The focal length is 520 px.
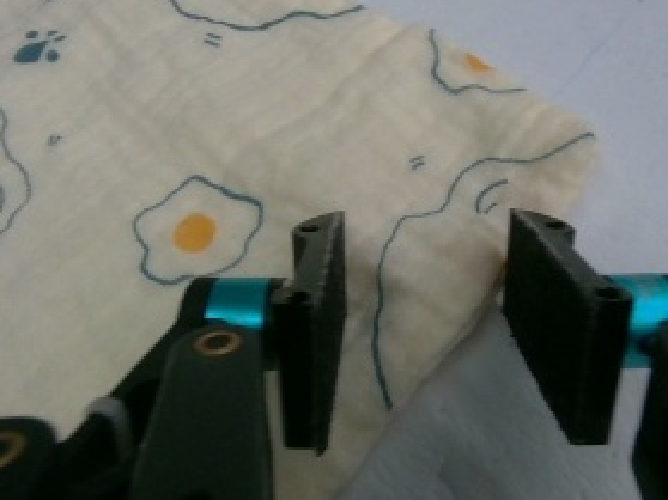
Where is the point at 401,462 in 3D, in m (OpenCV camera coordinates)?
(0.013, 0.040, 0.099)

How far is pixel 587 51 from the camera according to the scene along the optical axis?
13.5 centimetres

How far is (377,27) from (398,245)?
70mm

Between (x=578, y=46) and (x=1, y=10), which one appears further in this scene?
(x=1, y=10)

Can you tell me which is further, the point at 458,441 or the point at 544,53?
the point at 544,53

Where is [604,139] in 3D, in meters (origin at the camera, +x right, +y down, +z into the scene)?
(0.067, -0.027, 0.123)

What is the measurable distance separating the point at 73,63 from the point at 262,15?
56 millimetres

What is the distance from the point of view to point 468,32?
14.3cm

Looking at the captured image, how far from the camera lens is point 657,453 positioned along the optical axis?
2.50 inches

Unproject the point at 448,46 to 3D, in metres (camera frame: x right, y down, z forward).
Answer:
(0.032, -0.057, 0.142)

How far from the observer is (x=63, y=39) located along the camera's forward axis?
160mm

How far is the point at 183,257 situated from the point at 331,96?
57mm

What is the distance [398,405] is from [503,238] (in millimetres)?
44

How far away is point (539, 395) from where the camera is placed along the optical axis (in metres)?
0.100

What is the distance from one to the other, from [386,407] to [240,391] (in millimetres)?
50

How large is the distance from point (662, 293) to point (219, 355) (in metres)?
0.061

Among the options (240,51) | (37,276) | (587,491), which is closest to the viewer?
(587,491)

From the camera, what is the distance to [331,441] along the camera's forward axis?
0.102 m

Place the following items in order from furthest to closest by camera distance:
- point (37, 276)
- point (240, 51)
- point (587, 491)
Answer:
point (240, 51) → point (37, 276) → point (587, 491)

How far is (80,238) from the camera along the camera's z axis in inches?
5.06

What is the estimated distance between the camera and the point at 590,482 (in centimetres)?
9.2

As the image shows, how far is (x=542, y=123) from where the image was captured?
0.417 ft

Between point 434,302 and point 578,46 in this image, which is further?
point 578,46
